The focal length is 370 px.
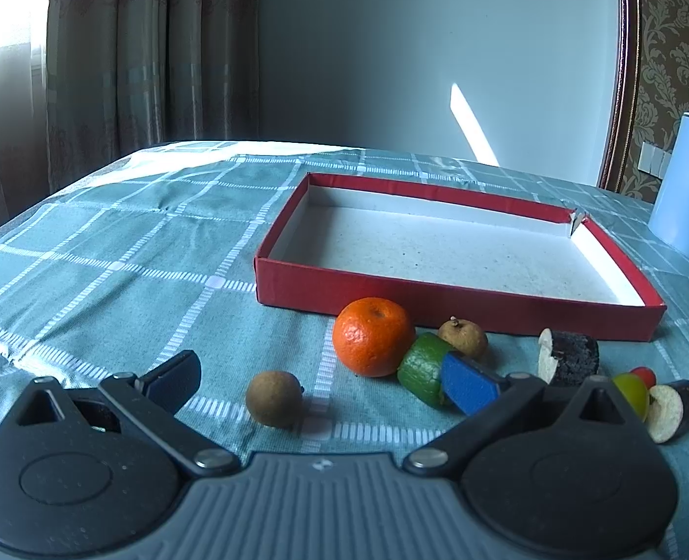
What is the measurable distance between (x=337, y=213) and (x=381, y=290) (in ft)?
0.559

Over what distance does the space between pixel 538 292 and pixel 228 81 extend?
1190 mm

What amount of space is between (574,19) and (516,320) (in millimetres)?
1165

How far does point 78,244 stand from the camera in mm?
278

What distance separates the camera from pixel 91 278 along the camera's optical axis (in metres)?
0.236

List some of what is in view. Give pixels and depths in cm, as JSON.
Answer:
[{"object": "red box", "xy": [431, 303], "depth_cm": 21.3}, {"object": "brown longan", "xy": [275, 398], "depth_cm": 14.8}]

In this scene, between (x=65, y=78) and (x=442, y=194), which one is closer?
(x=442, y=194)

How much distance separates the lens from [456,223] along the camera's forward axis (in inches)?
14.52

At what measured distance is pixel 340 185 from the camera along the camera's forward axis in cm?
37.3

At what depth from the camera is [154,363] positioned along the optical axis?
7.06 inches

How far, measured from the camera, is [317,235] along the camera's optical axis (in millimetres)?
320

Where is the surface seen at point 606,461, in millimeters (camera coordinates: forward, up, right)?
(52, -36, 53)

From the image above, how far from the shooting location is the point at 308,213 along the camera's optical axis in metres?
0.358

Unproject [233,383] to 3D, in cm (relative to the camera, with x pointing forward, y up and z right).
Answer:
(17.6, -5.3, -5.6)

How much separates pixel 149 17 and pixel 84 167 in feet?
1.373

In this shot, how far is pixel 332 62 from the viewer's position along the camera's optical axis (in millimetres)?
1099

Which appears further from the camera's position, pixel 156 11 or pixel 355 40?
pixel 355 40

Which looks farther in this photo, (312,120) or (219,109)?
(312,120)
